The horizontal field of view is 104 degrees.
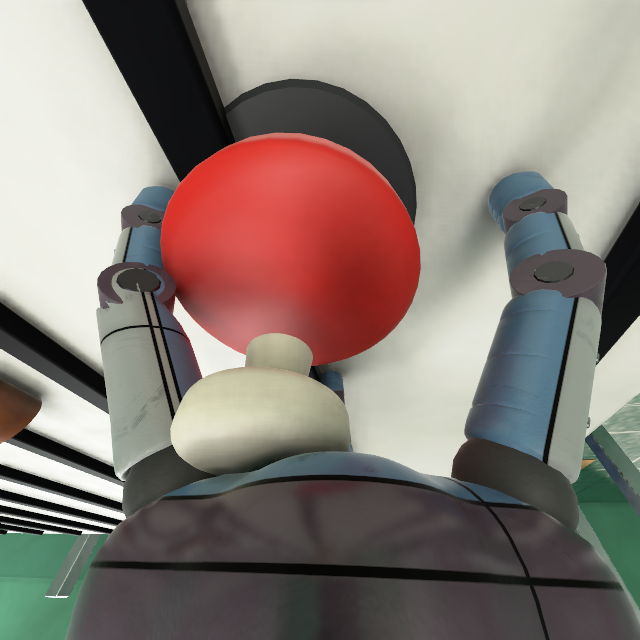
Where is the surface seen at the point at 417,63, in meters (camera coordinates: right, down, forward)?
(0.031, -0.082, 0.080)

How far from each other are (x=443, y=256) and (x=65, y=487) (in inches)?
27.72

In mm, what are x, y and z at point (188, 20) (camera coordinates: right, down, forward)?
(-37, -84, 70)

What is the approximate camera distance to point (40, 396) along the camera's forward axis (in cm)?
23.6

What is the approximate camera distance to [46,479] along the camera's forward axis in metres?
0.431

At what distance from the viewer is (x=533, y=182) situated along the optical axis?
0.087 m

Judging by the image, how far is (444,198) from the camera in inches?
4.20

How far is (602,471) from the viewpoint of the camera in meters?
2.760

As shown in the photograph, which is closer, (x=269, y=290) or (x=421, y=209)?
(x=269, y=290)

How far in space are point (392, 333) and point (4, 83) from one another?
19.6 centimetres

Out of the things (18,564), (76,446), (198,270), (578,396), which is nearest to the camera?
(578,396)

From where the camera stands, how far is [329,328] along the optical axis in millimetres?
85

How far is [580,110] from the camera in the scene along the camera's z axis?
0.086 meters

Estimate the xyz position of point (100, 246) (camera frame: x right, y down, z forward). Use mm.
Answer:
(-111, -37, 127)

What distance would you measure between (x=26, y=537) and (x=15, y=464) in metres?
4.112

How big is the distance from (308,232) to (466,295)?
0.381 ft

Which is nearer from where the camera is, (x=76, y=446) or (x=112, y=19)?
(x=112, y=19)

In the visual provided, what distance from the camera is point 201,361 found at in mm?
191

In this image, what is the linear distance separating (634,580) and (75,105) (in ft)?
19.529

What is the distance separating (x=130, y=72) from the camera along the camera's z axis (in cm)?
7.3

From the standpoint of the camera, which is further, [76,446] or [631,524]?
[631,524]

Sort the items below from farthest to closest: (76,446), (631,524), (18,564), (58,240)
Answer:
(631,524), (18,564), (76,446), (58,240)

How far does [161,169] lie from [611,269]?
0.206m
